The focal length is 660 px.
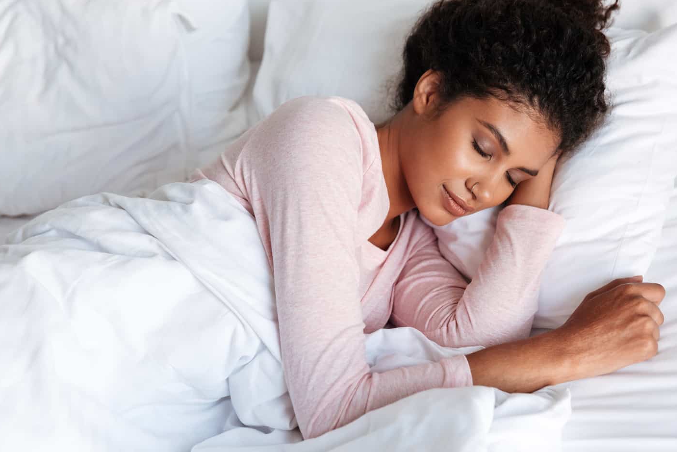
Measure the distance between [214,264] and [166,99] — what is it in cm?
70

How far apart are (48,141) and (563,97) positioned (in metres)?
1.02

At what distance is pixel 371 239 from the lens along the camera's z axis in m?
1.29

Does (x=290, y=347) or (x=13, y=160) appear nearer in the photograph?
(x=290, y=347)

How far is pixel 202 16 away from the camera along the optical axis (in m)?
1.62

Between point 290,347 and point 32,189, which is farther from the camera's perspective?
point 32,189

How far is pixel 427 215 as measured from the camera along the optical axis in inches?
45.8

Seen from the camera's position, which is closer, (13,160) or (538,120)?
(538,120)

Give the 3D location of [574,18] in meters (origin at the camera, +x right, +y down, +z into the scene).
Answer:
(0.40, -0.35, 1.12)

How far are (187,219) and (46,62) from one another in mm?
680

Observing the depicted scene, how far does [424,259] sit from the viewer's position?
130cm

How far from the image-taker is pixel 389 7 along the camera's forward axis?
1516mm

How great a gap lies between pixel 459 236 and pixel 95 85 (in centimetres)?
84

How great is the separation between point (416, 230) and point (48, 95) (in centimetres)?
82

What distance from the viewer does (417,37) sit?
1250 mm

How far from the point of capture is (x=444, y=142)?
109cm

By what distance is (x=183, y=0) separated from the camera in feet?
5.27

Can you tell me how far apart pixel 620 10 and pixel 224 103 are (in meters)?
0.94

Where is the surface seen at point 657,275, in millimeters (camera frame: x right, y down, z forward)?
(527, 82, 1093)

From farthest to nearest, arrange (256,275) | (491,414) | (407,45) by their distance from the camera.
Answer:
(407,45), (256,275), (491,414)

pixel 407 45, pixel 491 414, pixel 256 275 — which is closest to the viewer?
pixel 491 414

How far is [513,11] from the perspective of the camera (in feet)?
3.59

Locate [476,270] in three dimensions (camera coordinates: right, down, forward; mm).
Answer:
(253, 82, 1215)
